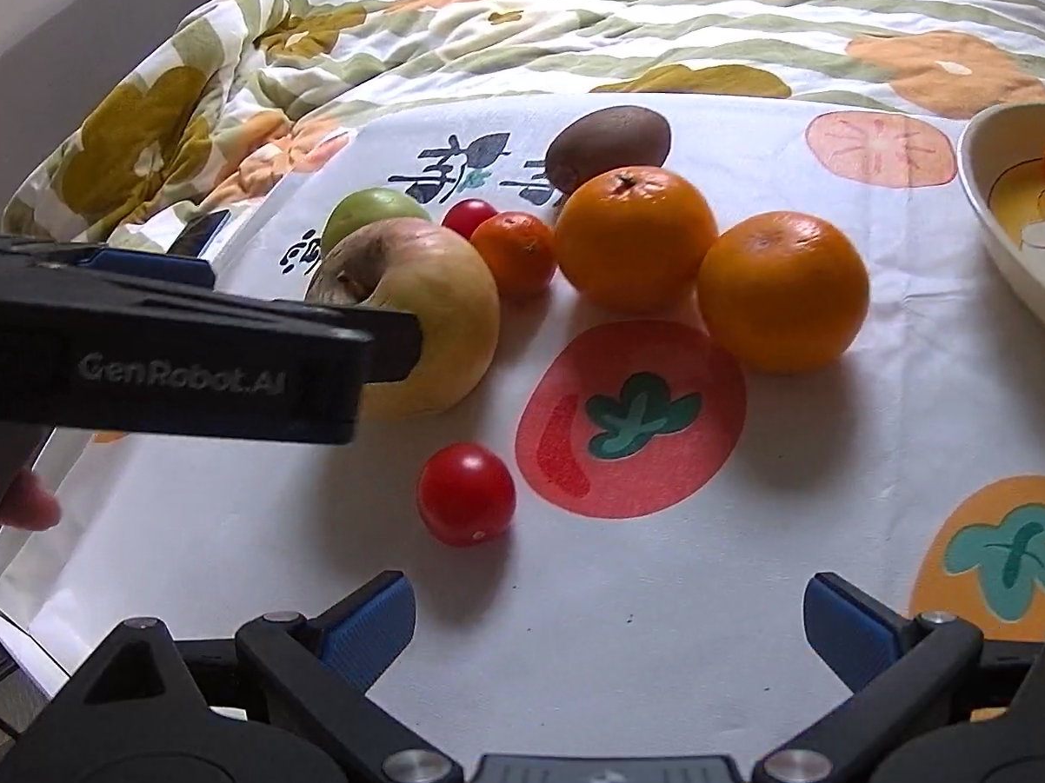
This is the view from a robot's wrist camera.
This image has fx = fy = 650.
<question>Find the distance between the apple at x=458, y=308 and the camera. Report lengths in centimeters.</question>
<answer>It's roughly 19.9 centimeters from the lens.</answer>
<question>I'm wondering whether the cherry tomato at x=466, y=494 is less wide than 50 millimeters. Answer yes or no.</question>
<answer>yes</answer>
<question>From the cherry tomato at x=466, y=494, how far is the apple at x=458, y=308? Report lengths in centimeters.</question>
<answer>About 5.8 centimeters, straight-line.</answer>
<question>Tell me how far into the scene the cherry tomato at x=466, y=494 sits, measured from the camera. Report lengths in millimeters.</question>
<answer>188 millimeters, roughly.</answer>
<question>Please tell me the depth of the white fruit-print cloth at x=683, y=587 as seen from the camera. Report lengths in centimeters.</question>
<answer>18.3 centimeters or so.</answer>
